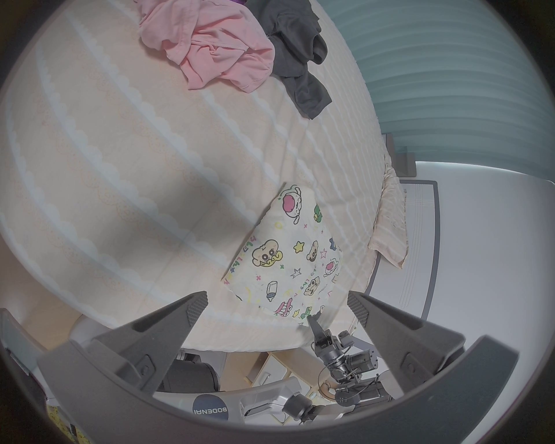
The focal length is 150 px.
Operator: What's the camera depth reading for the spot at (x=149, y=194)?
A: 561 millimeters
B: 271 millimeters
C: 131 millimeters
Robot: C: 131 millimeters
Operator: Okay, the spot at (x=350, y=220) versus the spot at (x=185, y=251): which one's closer to the camera?
A: the spot at (x=185, y=251)
B: the spot at (x=350, y=220)
Robot: A: the spot at (x=185, y=251)
Operator: Can you tell if the spot at (x=290, y=107) is more than 340 millimeters away from the camera?
A: Yes
B: No
Robot: B: No
Operator: The spot at (x=185, y=251) and the spot at (x=278, y=178): distance?
A: 97 millimeters
B: 342 millimeters
C: 644 millimeters
D: 182 millimeters
Robot: D: 182 millimeters
Operator: Between the spot at (x=405, y=263) and the spot at (x=270, y=118), what's closest to the camera?
A: the spot at (x=270, y=118)
B: the spot at (x=405, y=263)
Robot: A: the spot at (x=270, y=118)
Operator: For this image, determine the depth of the spot at (x=278, y=178).
A: 45 millimeters
B: 80 millimeters
C: 142 millimeters
D: 252 millimeters
Robot: D: 252 millimeters
Operator: Based on this photo, what's the distance between the spot at (x=149, y=194) and the spot at (x=270, y=118)?
A: 1046 millimeters
B: 219 millimeters
C: 621 millimeters
D: 369 millimeters
Robot: B: 219 millimeters
